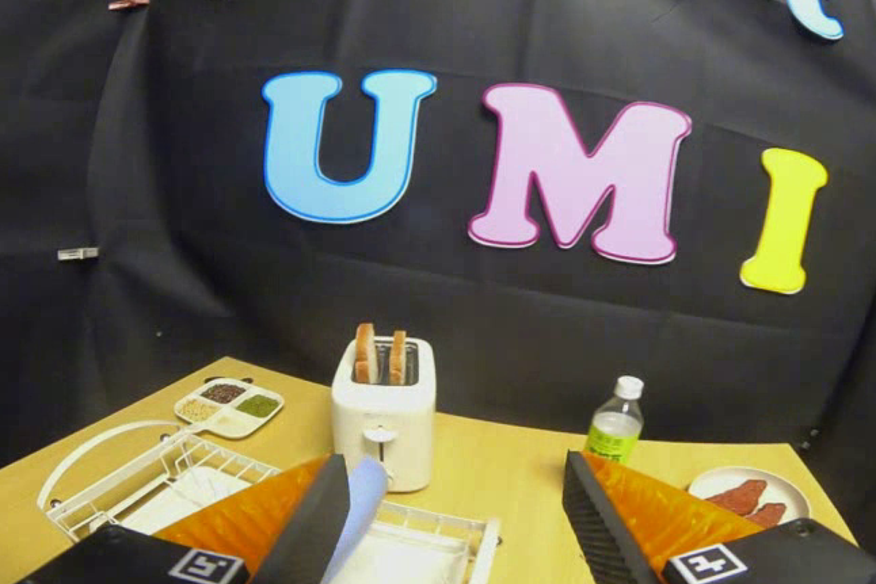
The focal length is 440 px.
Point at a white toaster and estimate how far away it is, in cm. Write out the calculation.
Pixel: (383, 413)
Edge pixels: (332, 414), (433, 414)
Span in the image = 433 - 332 = 101 px
Real span ~ 11.0 cm
Depth = focal length * real span / span in the image = 440 * 11.0 / 101 = 47.9 cm
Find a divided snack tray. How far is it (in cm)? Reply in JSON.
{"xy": [227, 407], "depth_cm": 59.9}
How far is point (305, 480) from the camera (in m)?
0.118
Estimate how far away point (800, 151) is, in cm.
62.1
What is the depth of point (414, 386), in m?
0.496
